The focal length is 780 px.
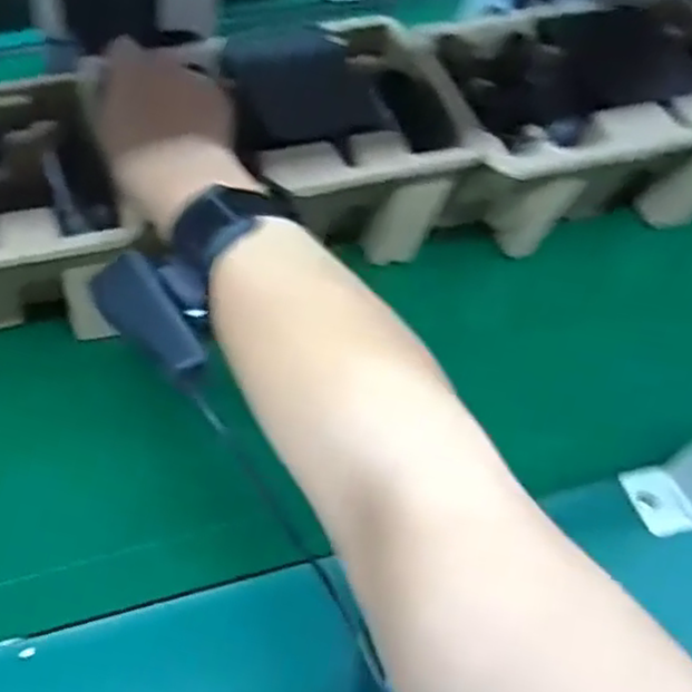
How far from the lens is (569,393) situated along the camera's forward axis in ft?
1.890

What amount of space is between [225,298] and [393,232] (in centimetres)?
24.7

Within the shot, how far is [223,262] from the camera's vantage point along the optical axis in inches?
13.71

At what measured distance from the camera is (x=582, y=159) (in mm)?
540

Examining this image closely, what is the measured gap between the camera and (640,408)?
0.551m

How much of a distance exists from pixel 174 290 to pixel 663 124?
1.192 ft

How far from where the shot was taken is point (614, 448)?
0.530m

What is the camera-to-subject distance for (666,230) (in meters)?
0.680

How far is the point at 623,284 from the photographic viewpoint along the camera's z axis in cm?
64.8

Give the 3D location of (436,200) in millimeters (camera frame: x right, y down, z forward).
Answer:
(55, -94, 556)

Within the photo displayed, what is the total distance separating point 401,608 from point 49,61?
43.7 cm

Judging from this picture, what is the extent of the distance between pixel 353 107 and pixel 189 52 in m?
0.113

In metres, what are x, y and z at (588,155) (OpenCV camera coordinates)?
(0.146, -0.116, 0.544)

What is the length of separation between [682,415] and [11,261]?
0.418 metres

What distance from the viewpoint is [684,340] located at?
58.8cm

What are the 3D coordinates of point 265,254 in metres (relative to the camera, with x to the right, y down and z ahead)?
(-0.037, -0.038, 0.339)

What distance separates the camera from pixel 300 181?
0.476 m
